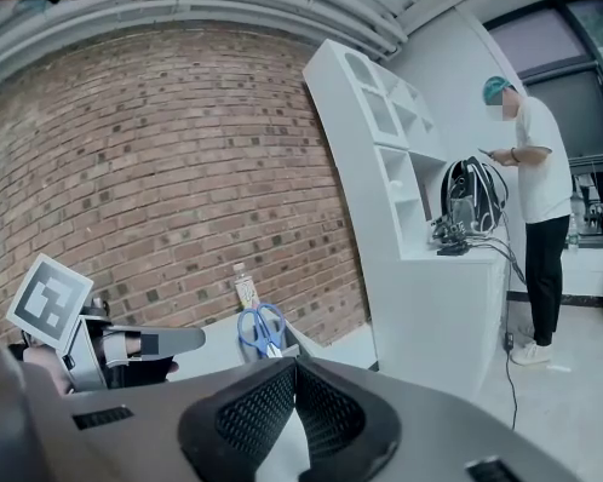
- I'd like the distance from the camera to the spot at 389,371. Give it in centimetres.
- Depth: 86.9cm.
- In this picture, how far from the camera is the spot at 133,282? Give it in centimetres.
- Estimated at 49.9cm.
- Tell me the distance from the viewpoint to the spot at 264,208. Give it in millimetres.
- About 773mm.
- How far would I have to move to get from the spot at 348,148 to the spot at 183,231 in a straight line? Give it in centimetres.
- That's roughly 79.2cm.
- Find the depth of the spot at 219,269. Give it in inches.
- It's 25.9in away.
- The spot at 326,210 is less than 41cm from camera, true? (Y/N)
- N
